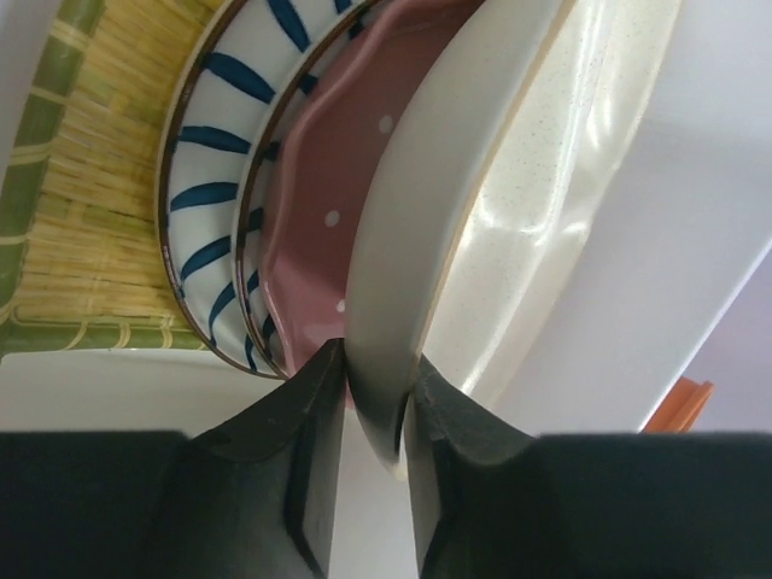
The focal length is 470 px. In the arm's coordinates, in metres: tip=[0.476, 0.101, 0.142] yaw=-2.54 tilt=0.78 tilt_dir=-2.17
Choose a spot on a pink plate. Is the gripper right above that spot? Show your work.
Pink plate: at (335, 141)
Spot straight below the gripper: (279, 281)
Offset right in the image ≈ 0.029 m
Offset up in the image ≈ 0.047 m
Image right, in the arm's axes = (cos(yaw), sin(yaw)) = (cos(-2.54), sin(-2.54)) = (-0.824, -0.566)
Image up, in the arm's axes = (-sin(yaw), cos(yaw)) = (0.566, -0.824)
Move = offset right * image right + offset up * image up = 0.029 * (-0.824, -0.566) + 0.047 * (0.566, -0.824) = (0.003, -0.055) m
Target = tip + move = (0.476, 0.101) + (0.003, -0.055) = (0.479, 0.046) m
Distance to move = sqrt(0.003^2 + (-0.055)^2) = 0.055 m
Lined up (within 0.02 m)? 0.055 >= 0.02, so no
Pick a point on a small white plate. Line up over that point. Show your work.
Small white plate: at (256, 47)
Spot straight below the gripper: (279, 281)
Offset right in the image ≈ 0.006 m (measured in the arm's xy plane; from this camera angle, the point appears left of the landing spot)
Offset up in the image ≈ 0.080 m
Image right, in the arm's axes = (cos(yaw), sin(yaw)) = (cos(-2.54), sin(-2.54)) = (-0.824, -0.566)
Image up, in the arm's axes = (-sin(yaw), cos(yaw)) = (0.566, -0.824)
Move = offset right * image right + offset up * image up = 0.006 * (-0.824, -0.566) + 0.080 * (0.566, -0.824) = (0.040, -0.069) m
Target = tip + move = (0.476, 0.101) + (0.040, -0.069) = (0.516, 0.032) m
Distance to move = sqrt(0.040^2 + (-0.069)^2) = 0.080 m
Lined up already (within 0.02 m)? 0.080 >= 0.02, so no
